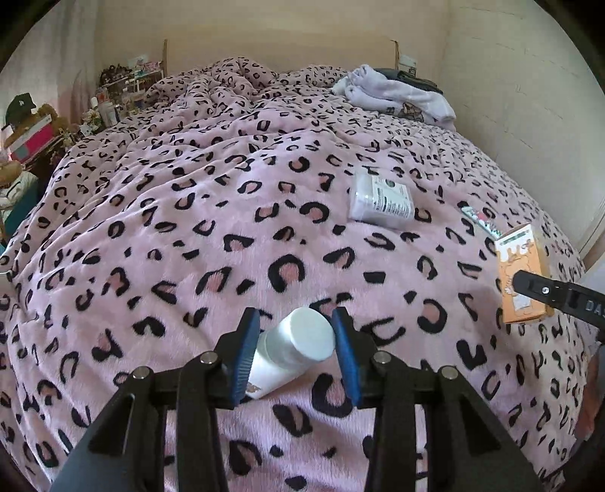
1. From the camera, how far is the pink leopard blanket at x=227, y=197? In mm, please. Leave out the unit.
286
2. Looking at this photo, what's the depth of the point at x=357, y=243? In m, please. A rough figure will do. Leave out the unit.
0.25
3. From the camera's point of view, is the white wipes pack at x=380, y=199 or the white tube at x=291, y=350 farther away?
white wipes pack
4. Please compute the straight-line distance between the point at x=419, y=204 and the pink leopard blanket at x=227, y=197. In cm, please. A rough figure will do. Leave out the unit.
27
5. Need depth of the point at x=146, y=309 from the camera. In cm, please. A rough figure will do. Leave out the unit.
18
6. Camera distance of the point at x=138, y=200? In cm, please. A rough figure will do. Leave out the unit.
28
